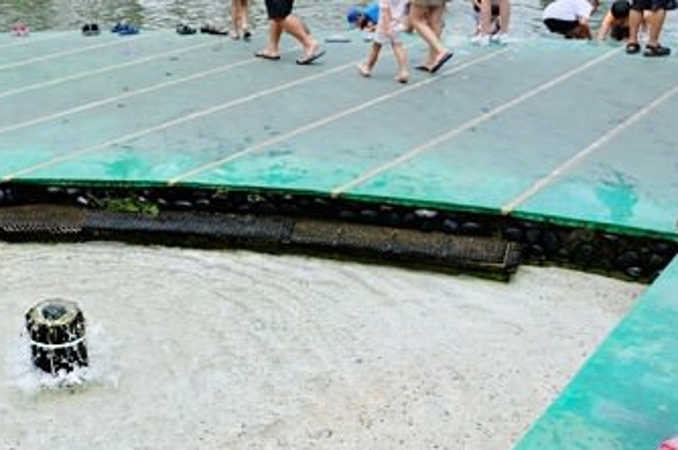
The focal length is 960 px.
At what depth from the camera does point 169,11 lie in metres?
15.6

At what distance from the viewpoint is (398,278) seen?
5822 mm

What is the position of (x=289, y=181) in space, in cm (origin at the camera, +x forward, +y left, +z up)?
(632, 33, 28)

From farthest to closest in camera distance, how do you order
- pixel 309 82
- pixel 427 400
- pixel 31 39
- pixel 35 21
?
pixel 35 21 > pixel 31 39 > pixel 309 82 > pixel 427 400

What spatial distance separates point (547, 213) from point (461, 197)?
52cm

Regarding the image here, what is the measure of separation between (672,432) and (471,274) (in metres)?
2.29

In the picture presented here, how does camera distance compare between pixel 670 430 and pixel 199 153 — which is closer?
pixel 670 430

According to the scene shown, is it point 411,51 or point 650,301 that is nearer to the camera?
point 650,301

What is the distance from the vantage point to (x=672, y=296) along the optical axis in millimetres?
4770

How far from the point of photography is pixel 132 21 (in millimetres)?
14777

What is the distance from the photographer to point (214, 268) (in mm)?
5942

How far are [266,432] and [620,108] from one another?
4657 mm

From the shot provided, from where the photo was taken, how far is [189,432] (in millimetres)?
4272

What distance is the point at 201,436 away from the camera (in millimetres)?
4247

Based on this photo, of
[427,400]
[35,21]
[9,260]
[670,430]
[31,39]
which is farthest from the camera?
[35,21]

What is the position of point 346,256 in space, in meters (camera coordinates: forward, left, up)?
(6.02, -0.04, -0.20)

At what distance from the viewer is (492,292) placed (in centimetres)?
567

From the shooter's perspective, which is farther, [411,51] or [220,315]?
[411,51]

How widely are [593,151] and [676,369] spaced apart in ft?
9.96

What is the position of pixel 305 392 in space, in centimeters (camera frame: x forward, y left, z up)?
(461, 16, -81)

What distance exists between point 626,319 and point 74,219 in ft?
11.5

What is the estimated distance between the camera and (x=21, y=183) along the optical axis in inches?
252

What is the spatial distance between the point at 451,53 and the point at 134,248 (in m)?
4.31
